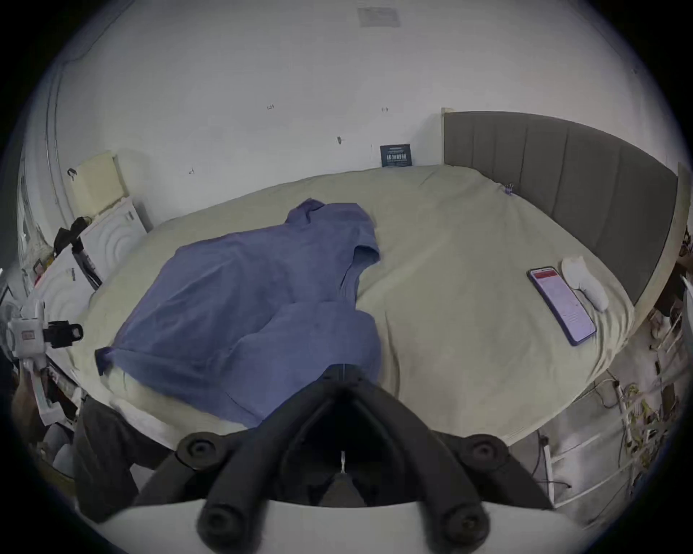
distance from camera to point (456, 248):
339 mm
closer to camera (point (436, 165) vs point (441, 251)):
point (441, 251)
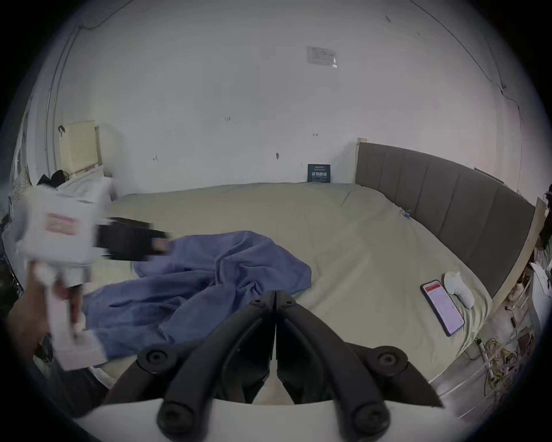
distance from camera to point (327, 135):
1027 mm
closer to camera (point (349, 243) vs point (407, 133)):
point (349, 243)
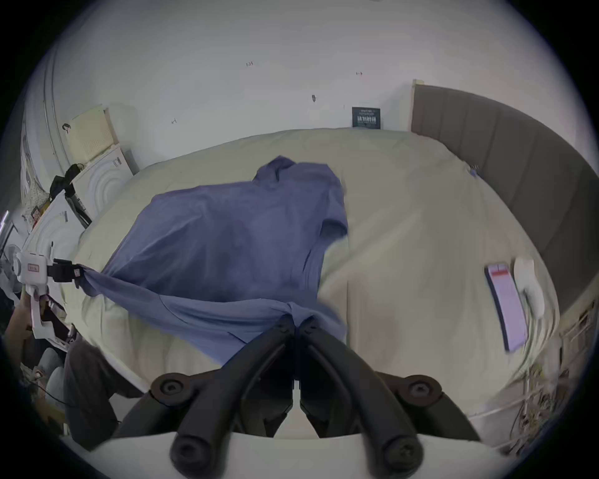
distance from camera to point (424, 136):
640 mm
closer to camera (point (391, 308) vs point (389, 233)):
point (391, 308)
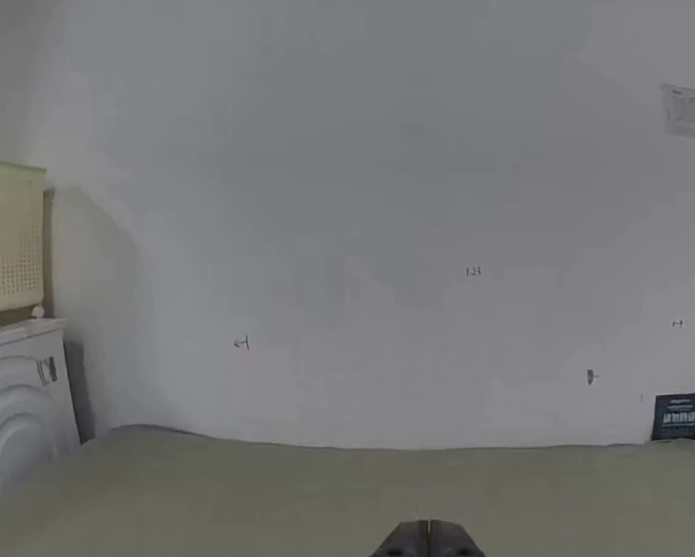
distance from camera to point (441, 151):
1110 mm
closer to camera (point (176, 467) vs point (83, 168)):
point (176, 467)
